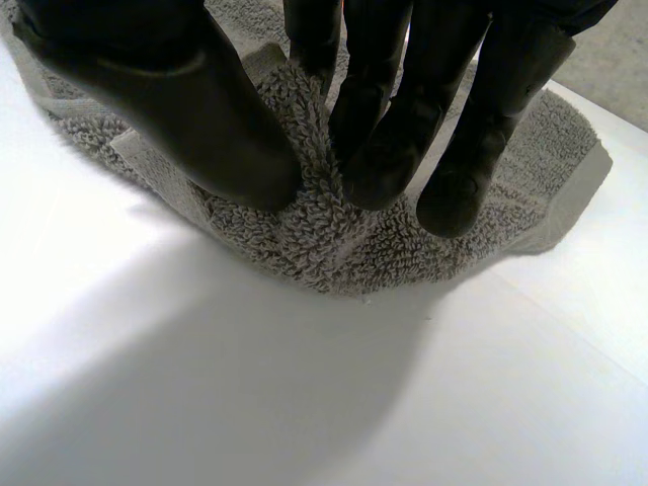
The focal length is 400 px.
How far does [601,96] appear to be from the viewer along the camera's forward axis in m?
0.56

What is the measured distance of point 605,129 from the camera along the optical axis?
0.50m

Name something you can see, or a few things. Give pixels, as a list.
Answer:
- towel [315, 233]

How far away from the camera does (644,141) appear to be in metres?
0.51

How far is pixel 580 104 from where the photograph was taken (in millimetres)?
544

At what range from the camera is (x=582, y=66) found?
0.56m

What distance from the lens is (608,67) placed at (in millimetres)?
548

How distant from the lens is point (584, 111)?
52.7 cm
